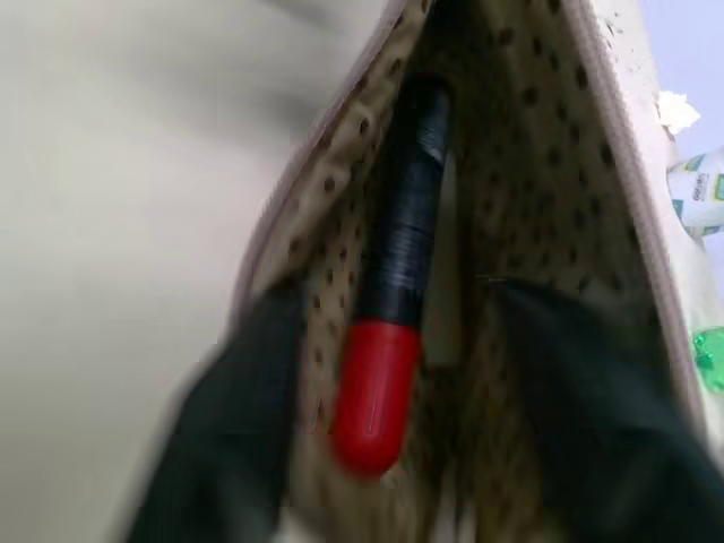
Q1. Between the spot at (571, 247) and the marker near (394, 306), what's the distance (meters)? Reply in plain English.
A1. The marker near (394, 306) lies at a distance from the spot at (571, 247) of about 0.059 m.

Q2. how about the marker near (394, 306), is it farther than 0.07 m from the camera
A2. yes

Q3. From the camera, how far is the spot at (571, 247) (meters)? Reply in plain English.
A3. In this image, the depth of the spot at (571, 247) is roughly 0.099 m.

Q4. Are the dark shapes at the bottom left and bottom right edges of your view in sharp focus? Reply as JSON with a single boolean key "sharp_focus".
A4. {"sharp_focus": false}

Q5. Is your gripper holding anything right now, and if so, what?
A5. No, the gripper's fingers look open and aren't holding anything.

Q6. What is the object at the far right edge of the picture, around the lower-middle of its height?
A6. It is a shiny, translucent green object, only partly in view.

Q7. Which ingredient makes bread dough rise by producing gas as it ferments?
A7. Yeast

